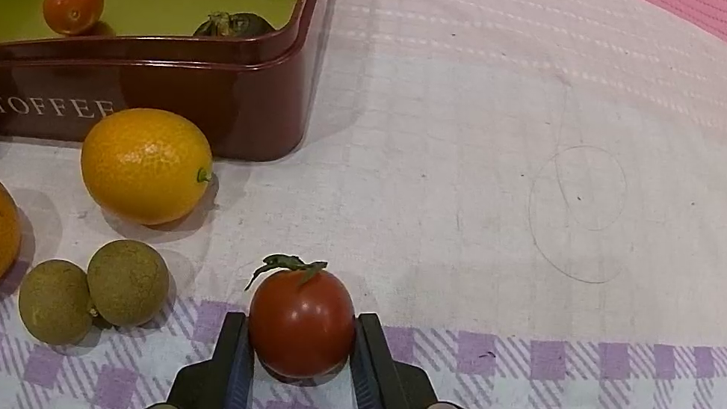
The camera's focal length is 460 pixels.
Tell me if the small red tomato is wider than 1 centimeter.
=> Yes.
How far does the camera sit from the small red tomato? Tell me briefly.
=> Looking through the camera, the small red tomato is about 10.6 centimeters away.
